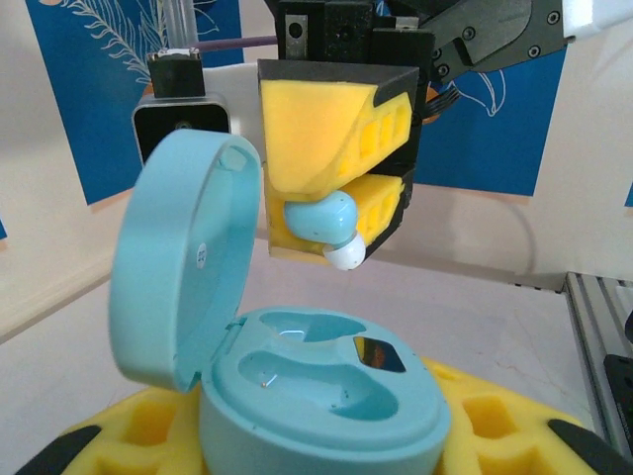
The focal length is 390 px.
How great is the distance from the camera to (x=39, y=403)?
428 mm

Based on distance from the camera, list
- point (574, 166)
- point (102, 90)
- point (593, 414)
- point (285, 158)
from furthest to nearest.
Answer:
1. point (102, 90)
2. point (574, 166)
3. point (593, 414)
4. point (285, 158)

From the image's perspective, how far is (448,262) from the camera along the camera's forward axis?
730 millimetres

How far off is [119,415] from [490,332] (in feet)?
1.747

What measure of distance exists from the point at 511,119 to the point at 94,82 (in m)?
0.655

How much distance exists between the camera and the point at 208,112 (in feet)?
0.562

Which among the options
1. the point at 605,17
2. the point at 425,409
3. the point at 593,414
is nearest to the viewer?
the point at 425,409

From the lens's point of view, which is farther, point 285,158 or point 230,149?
point 285,158

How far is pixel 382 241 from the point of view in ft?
0.508

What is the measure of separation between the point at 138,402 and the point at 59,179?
0.632 meters

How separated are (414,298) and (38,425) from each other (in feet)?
1.615

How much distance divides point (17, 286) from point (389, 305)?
534mm

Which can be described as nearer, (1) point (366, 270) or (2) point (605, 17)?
(2) point (605, 17)

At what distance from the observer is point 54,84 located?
0.555 metres

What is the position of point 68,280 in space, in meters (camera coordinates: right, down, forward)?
(-0.397, 0.070, 0.616)

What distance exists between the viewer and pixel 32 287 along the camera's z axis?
1.851 ft

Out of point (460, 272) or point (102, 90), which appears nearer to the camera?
point (102, 90)

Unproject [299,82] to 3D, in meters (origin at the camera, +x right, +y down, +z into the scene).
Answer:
(-0.005, -0.045, 0.112)

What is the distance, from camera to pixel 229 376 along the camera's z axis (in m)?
0.061

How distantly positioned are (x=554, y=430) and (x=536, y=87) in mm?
629

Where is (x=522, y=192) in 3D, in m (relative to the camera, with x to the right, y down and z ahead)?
(0.335, -0.072, 0.629)

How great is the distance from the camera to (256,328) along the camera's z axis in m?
0.081

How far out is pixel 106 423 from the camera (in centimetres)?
6.5
